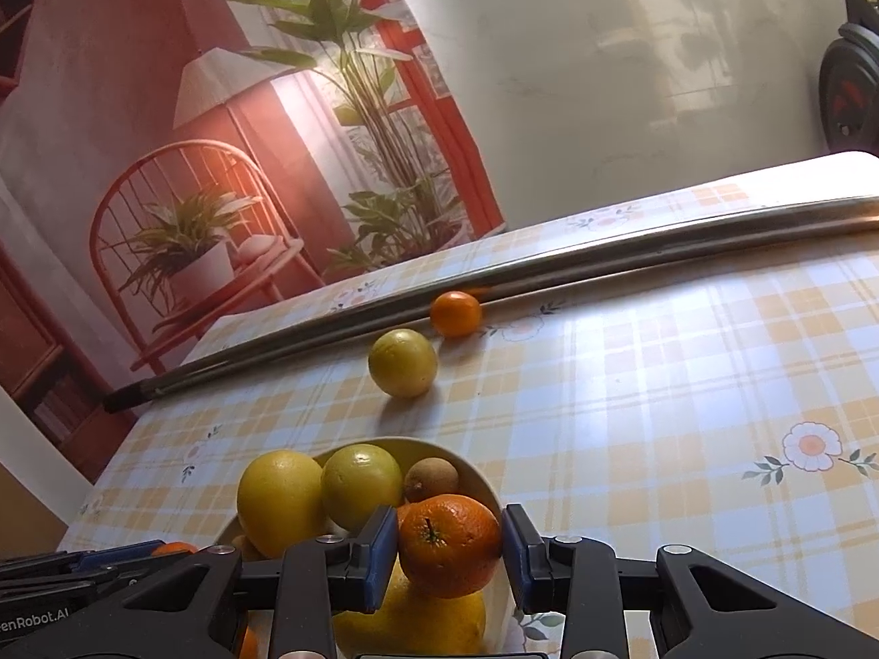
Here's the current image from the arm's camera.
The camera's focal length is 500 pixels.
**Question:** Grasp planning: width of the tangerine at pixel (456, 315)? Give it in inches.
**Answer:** Looks like 1.5 in.

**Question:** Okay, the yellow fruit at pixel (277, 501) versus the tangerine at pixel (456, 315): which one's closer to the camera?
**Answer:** Going with the yellow fruit.

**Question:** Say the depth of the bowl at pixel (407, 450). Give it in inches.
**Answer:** The depth is 10.7 in.

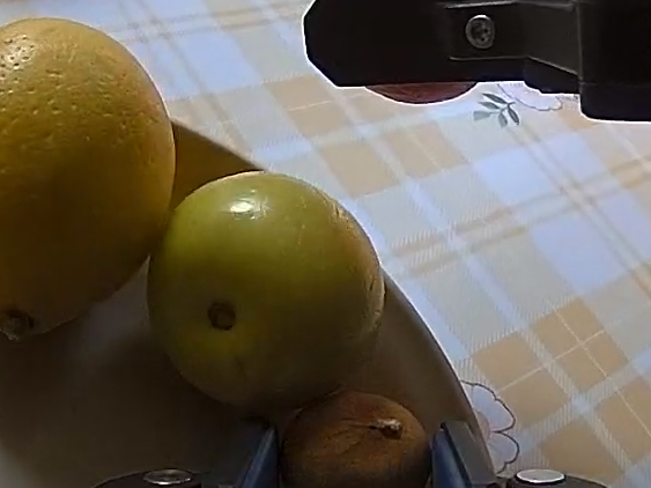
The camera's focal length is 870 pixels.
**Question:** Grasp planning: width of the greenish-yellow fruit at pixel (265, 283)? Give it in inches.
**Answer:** Looks like 1.7 in.

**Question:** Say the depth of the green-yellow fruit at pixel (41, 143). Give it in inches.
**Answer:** The depth is 5.6 in.

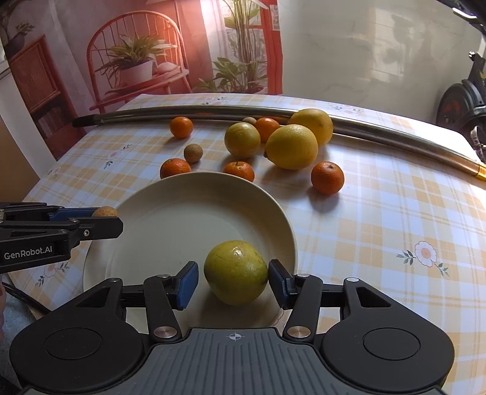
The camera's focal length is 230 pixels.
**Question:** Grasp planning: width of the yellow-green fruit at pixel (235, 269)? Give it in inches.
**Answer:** Looks like 1.5 in.

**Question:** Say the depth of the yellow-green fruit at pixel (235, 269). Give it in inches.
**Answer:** The depth is 5.2 in.

